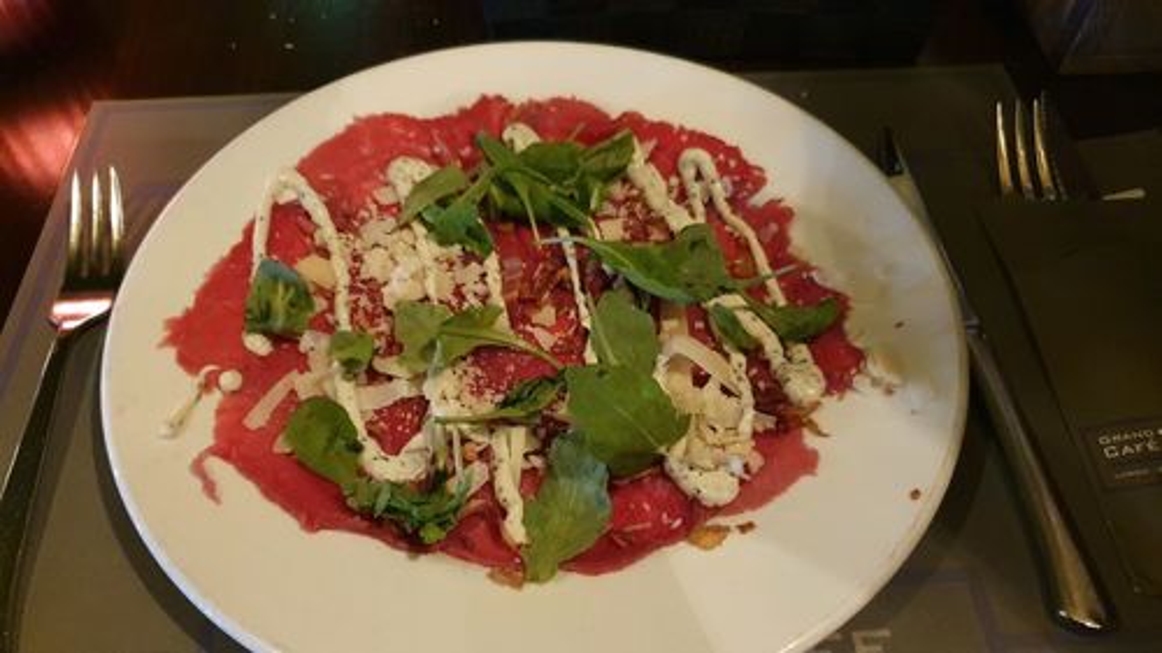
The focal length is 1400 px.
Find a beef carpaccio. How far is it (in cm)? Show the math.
Pixel: (514, 340)
Opposite edges: (166, 340), (856, 347)
Apparent size = √((856 − 166)² + (347 − 340)²) = 690 px
Real size ≈ 21.5 cm
Distance = focal length × real size ÷ apparent size = 1400 × 21.5 ÷ 690 = 43.6 cm
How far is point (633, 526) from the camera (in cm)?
40.6
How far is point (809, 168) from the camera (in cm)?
48.1
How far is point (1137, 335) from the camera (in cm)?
43.6
